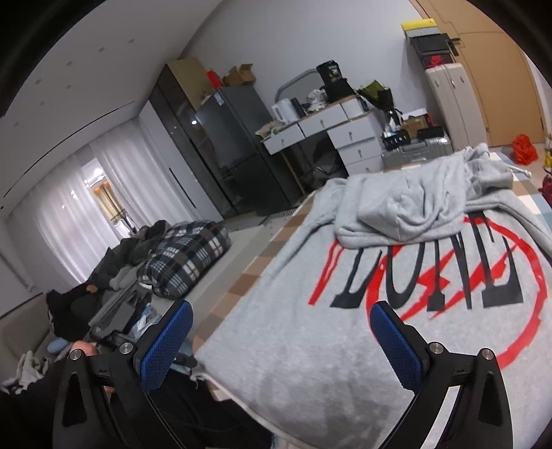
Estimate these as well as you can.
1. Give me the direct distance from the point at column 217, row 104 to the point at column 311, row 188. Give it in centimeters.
Around 117.4 cm.
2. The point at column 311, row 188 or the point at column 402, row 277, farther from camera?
The point at column 311, row 188.
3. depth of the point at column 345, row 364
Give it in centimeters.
Around 19.3 cm.
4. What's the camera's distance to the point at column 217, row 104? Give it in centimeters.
Around 158.6 cm.
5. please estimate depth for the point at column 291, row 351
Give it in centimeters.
Around 24.4 cm.
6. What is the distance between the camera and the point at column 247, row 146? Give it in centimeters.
Around 176.1 cm.
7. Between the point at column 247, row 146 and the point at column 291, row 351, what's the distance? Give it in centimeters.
Around 183.0 cm.
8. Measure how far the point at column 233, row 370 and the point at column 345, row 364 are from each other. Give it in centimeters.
Around 16.2 cm.
